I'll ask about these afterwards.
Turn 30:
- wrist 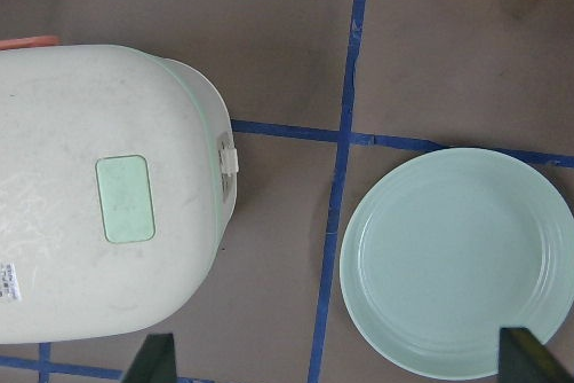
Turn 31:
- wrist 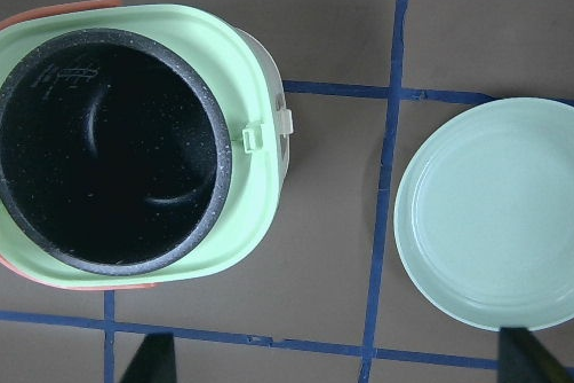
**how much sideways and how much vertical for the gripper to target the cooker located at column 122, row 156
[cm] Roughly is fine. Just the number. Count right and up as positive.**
-14, +3

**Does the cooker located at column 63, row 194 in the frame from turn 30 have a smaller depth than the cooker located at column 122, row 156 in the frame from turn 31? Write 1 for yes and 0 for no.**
1

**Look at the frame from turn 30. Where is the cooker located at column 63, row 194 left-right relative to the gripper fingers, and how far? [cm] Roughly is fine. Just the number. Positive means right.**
-13

